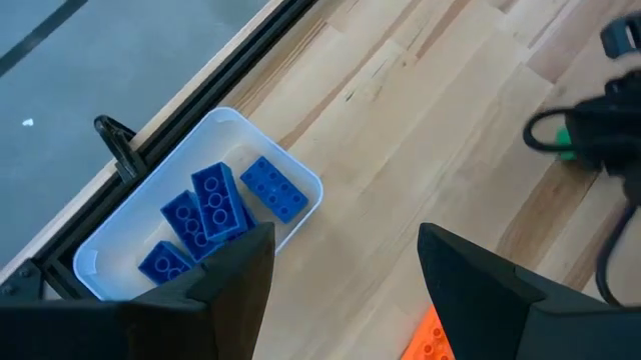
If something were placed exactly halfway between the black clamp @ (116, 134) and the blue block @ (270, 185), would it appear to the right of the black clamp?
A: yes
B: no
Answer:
A: yes
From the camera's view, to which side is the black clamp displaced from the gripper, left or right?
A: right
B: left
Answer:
B: left
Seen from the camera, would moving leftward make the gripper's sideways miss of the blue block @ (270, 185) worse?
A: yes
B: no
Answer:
B: no
